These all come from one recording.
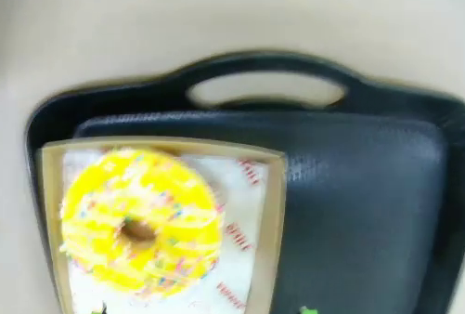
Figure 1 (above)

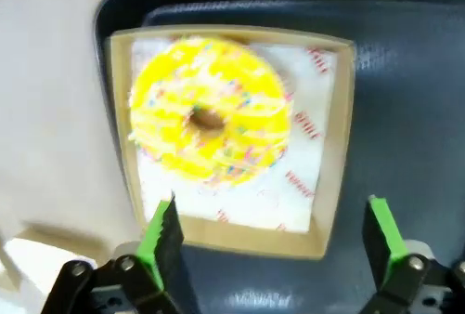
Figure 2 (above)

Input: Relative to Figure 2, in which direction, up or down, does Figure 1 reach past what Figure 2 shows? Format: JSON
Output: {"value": "up"}
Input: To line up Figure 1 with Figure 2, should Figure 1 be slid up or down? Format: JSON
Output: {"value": "up"}
